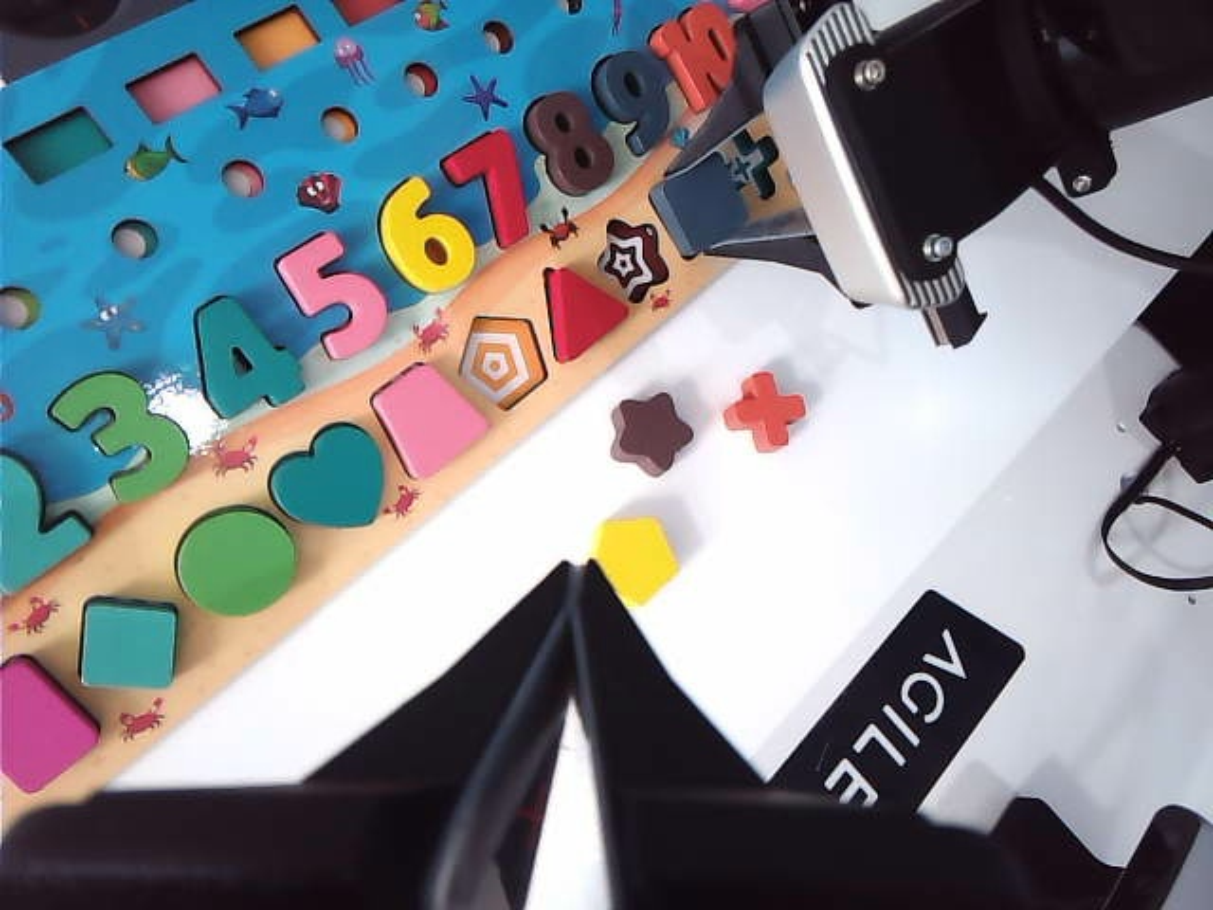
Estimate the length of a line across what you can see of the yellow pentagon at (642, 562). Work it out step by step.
Physical size ≈ 3.0 cm
Edges: (611, 519), (661, 588)
Apparent size = √((661 − 611)² + (588 − 519)²) = 85 px
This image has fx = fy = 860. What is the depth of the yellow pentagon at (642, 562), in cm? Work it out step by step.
Depth = focal length × physical size / apparent size = 860 × 3.0 / 85 = 30.4 cm
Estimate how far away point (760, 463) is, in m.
0.350
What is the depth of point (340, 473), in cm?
26.9
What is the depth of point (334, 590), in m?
0.272
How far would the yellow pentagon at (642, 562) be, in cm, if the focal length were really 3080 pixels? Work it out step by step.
Depth = focal length × physical size / apparent size = 3080 × 3.0 / 85 = 108.7 cm
